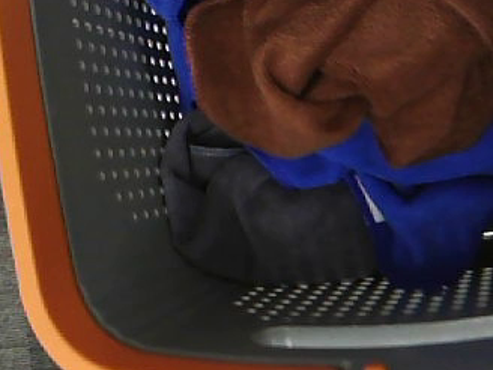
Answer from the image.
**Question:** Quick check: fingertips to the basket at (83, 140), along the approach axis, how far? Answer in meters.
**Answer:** 0.207

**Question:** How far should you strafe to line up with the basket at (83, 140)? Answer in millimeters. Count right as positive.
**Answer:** -83

